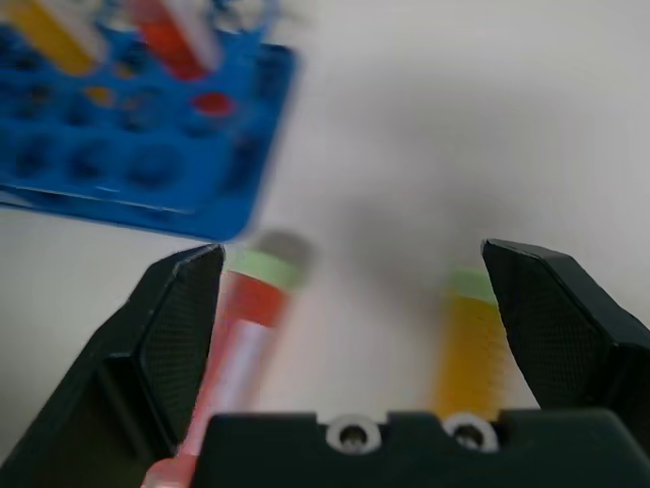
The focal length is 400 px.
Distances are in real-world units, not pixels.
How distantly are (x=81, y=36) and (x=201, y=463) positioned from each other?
22.2 cm

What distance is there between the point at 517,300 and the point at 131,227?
0.686 feet

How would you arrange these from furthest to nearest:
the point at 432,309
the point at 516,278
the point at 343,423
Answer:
the point at 432,309 → the point at 516,278 → the point at 343,423

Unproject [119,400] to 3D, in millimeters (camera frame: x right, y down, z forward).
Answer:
(-31, 24, 62)

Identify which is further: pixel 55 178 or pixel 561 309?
pixel 55 178

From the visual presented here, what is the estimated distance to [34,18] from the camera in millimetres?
180

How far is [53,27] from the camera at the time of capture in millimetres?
186

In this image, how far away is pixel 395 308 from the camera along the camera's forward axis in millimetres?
190

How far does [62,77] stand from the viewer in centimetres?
22.0

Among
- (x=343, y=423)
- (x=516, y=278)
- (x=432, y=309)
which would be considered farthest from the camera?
(x=432, y=309)

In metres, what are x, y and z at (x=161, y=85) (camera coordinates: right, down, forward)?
(-0.081, -0.081, 0.205)

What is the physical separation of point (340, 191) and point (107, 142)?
0.397 ft

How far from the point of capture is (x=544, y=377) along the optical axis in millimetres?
77

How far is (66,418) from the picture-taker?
5.3 cm

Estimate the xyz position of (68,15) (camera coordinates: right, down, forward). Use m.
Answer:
(-0.117, -0.107, 0.186)

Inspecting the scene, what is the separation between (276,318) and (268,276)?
20 mm

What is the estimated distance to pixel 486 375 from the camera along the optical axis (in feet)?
0.53

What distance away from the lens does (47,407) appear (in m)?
0.06

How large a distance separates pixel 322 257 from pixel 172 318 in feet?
0.44

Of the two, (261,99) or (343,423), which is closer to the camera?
(343,423)

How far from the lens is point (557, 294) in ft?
0.24

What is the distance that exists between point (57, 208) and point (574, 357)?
0.26 meters

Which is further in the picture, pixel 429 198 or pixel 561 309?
pixel 429 198
